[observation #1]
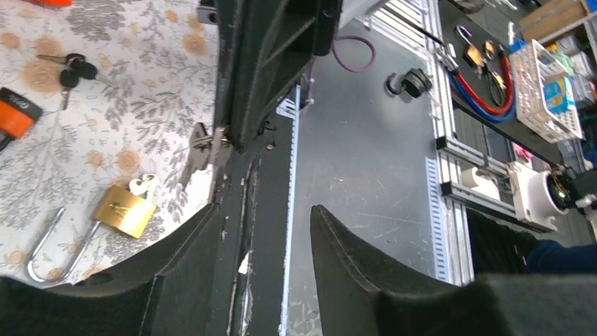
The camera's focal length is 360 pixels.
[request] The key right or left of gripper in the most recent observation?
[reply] left
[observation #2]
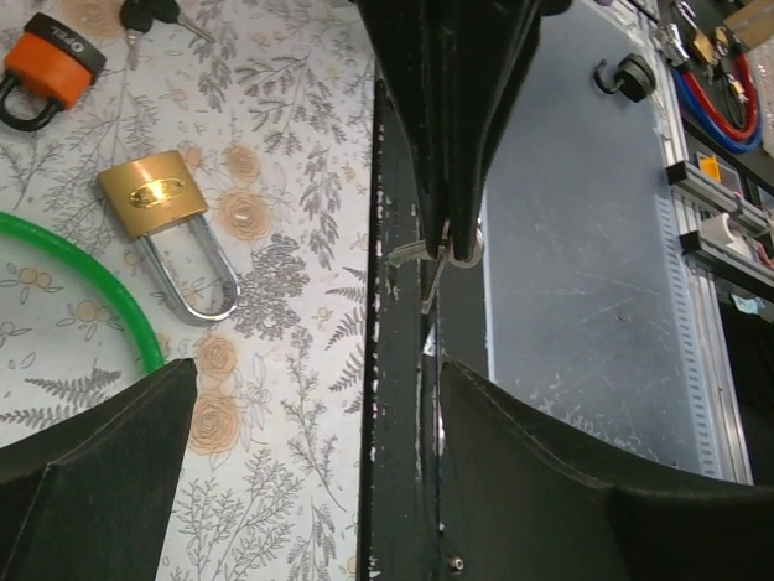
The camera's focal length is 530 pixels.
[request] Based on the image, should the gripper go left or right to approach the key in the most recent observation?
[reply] left
